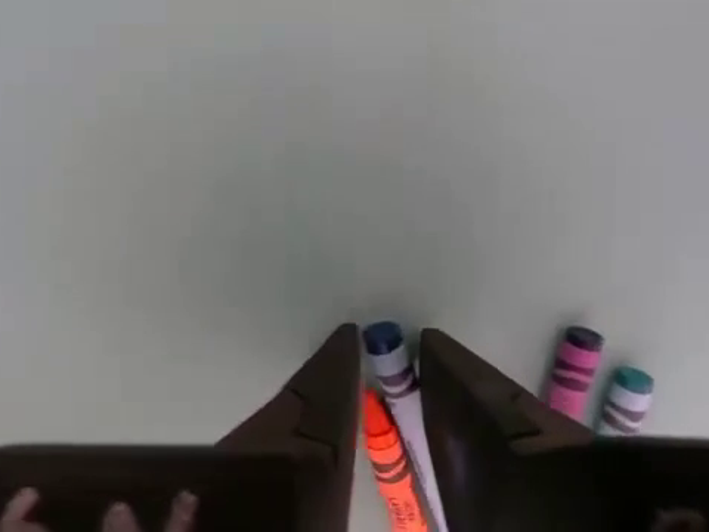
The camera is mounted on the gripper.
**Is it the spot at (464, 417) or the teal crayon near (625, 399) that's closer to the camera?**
spot at (464, 417)

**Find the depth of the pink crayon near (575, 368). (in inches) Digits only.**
4.8

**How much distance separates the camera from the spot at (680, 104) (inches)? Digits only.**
4.4

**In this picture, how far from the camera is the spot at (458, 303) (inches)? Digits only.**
4.6

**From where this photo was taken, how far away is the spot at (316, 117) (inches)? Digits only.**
3.8

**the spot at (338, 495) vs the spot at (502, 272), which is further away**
spot at (502, 272)

